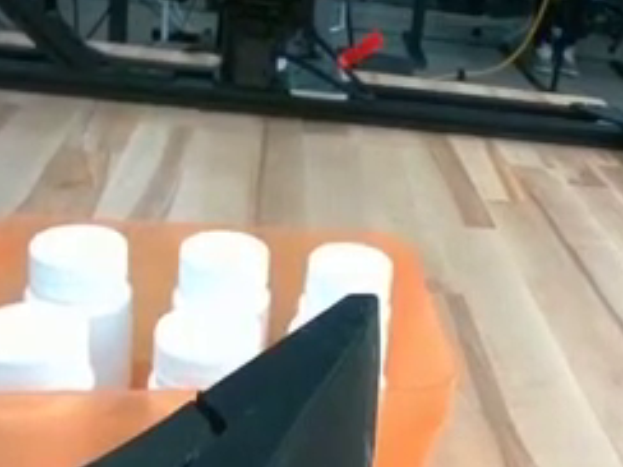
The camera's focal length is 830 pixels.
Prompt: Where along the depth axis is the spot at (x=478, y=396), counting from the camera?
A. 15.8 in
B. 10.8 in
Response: A.

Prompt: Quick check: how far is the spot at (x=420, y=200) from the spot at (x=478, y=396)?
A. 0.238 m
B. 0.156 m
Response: A.

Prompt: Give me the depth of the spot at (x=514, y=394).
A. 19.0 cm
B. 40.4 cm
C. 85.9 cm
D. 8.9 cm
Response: B.

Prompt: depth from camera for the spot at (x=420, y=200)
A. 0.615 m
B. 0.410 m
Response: A.

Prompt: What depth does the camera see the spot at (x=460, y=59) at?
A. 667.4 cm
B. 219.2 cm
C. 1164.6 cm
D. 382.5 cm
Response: D.

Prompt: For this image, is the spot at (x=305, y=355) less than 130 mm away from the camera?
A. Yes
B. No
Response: A.

